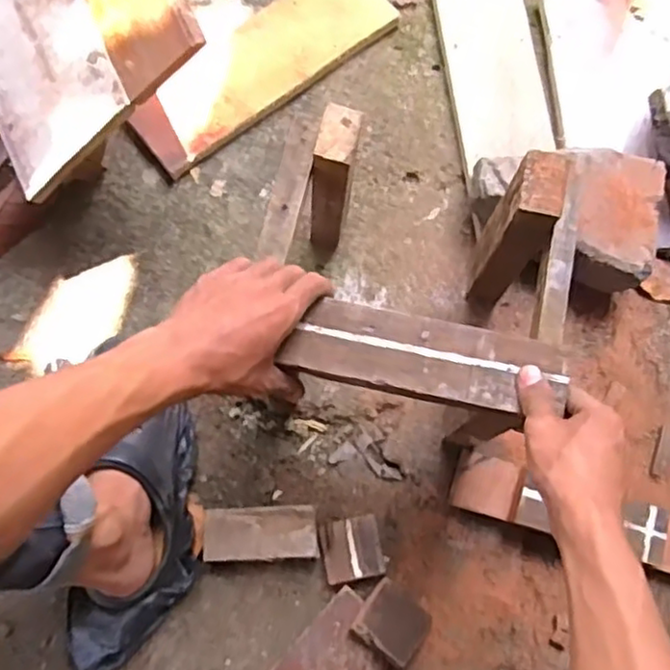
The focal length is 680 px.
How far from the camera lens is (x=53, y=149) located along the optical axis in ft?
2.049

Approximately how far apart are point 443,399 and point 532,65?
518 millimetres

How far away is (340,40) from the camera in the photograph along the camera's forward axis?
84.1 centimetres

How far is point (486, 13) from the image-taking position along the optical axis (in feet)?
2.797

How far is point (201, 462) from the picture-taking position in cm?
76.2

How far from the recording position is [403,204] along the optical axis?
0.813 m

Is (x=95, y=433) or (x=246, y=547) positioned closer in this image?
(x=95, y=433)

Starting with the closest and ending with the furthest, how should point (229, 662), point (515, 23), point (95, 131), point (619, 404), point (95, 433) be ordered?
point (95, 433) → point (95, 131) → point (229, 662) → point (619, 404) → point (515, 23)

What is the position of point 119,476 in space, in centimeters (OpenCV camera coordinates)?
(-20.7, 13.7, 65.6)

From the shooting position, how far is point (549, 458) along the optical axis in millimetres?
449

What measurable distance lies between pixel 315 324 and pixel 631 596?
283 mm

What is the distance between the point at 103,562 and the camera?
61.1 cm

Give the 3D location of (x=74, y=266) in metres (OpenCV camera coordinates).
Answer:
(-0.301, -0.080, 0.788)

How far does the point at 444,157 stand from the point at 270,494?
451 millimetres

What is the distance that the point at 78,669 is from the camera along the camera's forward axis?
2.184 feet

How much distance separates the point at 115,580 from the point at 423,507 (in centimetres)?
31.8

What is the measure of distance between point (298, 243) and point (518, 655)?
1.678ft

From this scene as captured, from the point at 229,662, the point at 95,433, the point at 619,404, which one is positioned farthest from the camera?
the point at 619,404

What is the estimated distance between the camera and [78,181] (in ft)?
2.621

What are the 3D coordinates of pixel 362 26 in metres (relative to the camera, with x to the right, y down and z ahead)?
(0.034, -0.383, 0.846)

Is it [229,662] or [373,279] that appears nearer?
[229,662]

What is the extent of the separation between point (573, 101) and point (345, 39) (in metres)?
0.289

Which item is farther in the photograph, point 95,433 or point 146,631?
point 146,631
